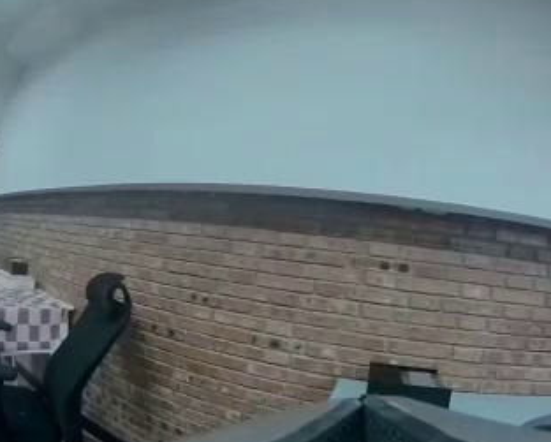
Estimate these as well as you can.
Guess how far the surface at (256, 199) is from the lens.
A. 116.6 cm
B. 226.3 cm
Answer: A.
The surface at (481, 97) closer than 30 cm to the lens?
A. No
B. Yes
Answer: A.
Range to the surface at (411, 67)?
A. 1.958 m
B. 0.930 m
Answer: B.
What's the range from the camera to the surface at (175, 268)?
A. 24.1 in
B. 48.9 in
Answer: B.
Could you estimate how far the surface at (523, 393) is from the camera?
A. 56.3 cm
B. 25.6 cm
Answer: A.
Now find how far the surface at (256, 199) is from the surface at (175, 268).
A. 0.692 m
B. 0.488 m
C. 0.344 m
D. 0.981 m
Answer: B.
